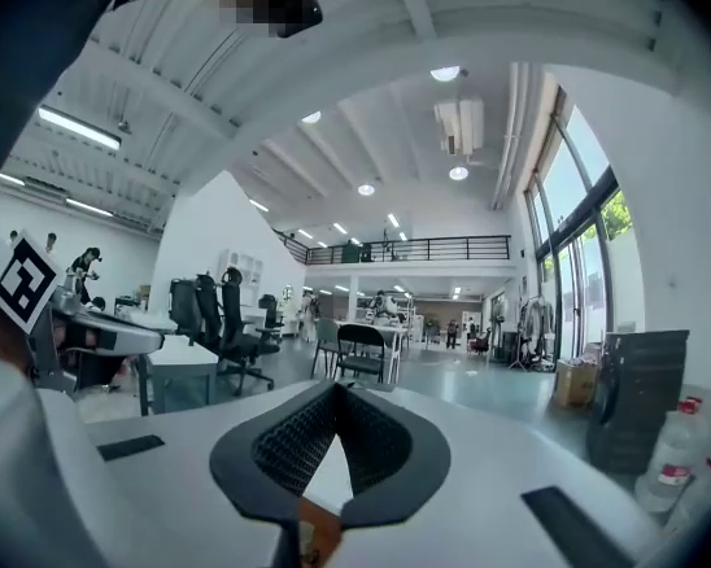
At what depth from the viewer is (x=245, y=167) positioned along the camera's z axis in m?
5.576

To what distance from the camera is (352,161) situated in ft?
18.977

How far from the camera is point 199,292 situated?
1.744 meters

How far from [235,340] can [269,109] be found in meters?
1.986

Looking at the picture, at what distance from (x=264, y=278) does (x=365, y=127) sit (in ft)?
15.554

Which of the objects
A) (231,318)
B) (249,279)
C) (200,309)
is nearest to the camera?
(231,318)

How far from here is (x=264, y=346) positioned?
5.420ft

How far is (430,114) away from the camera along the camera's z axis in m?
3.650

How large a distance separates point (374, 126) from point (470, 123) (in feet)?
7.828

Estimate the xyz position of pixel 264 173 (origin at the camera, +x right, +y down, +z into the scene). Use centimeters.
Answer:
(-321.0, -399.1, 595.6)

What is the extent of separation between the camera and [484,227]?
5.392 meters

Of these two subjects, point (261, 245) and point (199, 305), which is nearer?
point (199, 305)

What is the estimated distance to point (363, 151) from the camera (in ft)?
17.346

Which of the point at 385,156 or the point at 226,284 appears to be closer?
the point at 226,284

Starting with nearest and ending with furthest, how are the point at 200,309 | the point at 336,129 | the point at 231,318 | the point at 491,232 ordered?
the point at 231,318
the point at 200,309
the point at 336,129
the point at 491,232

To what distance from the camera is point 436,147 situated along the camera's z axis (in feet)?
15.125

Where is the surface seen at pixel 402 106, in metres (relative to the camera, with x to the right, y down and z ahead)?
(1.194, -4.130, 3.608)

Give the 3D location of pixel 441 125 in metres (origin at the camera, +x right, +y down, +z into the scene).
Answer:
(1.997, -3.525, 3.498)

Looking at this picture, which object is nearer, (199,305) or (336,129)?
(199,305)

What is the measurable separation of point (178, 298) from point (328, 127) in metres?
5.425

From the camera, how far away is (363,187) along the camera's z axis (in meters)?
5.662

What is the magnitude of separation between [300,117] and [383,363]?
7.136ft

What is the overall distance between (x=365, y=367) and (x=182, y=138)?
3.137 m
